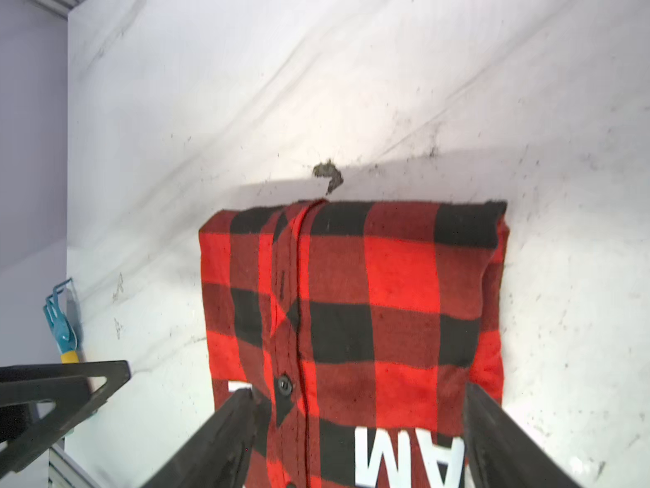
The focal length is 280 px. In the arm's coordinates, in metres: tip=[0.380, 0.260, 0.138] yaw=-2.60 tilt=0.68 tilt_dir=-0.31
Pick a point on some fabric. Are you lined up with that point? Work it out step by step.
Fabric: pixel (351, 294)
Where the gripper would land, going straight down: (416, 335)
Gap right in the image ≈ -0.041 m
Gap up in the image ≈ 0.021 m
Image right, in the arm's axes = (cos(yaw), sin(yaw)) = (cos(-2.60), sin(-2.60)) = (-0.857, -0.516)
Image up, in the arm's axes = (-sin(yaw), cos(yaw)) = (0.516, -0.857)
Move = gap right × image right + gap up × image up = -0.041 × (-0.857, -0.516) + 0.021 × (0.516, -0.857) = (0.046, 0.003) m
Goal = tip + move = (0.380, 0.260) + (0.046, 0.003) = (0.426, 0.263) m
Length of the move = √(0.046² + 0.003²) = 0.046 m
Lined up (within 0.02 m)? 0.046 ≥ 0.02, so no
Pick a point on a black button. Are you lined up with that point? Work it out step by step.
Black button: pixel (285, 384)
Where the gripper would land, going straight down: (416, 335)
Gap right in the image ≈ -0.095 m
Gap up in the image ≈ -0.043 m
Image right, in the arm's axes = (cos(yaw), sin(yaw)) = (cos(-2.60), sin(-2.60)) = (-0.857, -0.516)
Image up, in the arm's axes = (-sin(yaw), cos(yaw)) = (0.516, -0.857)
Move = gap right × image right + gap up × image up = -0.095 × (-0.857, -0.516) + (-0.043) × (0.516, -0.857) = (0.059, 0.086) m
Goal = tip + move = (0.380, 0.260) + (0.059, 0.086) = (0.439, 0.346) m
Length of the move = √(0.059² + 0.086²) = 0.104 m
Lined up (within 0.02 m)? 0.104 ≥ 0.02, so no
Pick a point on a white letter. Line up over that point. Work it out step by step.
White letter: pixel (368, 470)
Where the gripper would land, going straight down: (416, 335)
Gap right in the image ≈ -0.036 m
Gap up in the image ≈ -0.091 m
Image right, in the arm's axes = (cos(yaw), sin(yaw)) = (cos(-2.60), sin(-2.60)) = (-0.857, -0.516)
Image up, in the arm's axes = (-sin(yaw), cos(yaw)) = (0.516, -0.857)
Move = gap right × image right + gap up × image up = -0.036 × (-0.857, -0.516) + (-0.091) × (0.516, -0.857) = (-0.016, 0.097) m
Goal = tip + move = (0.380, 0.260) + (-0.016, 0.097) = (0.364, 0.357) m
Length of the move = √((-0.016)² + 0.097²) = 0.098 m
Already lined up (within 0.02 m)? 0.098 ≥ 0.02, so no
